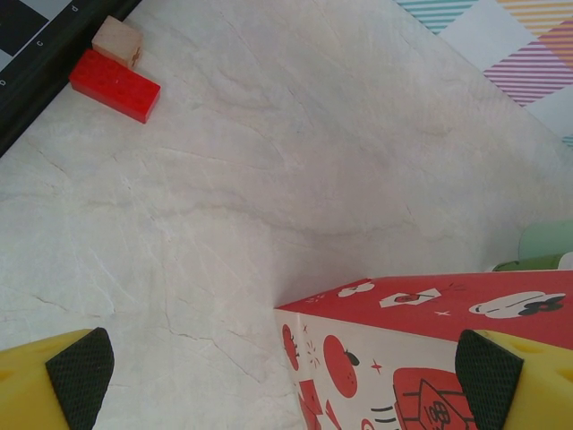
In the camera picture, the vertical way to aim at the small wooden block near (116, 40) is up.
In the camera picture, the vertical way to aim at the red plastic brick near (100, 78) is up.
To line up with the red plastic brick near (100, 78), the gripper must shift left.
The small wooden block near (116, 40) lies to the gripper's left.
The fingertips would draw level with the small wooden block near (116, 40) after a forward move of 252 mm.
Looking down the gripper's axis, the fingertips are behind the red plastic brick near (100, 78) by 239 mm.
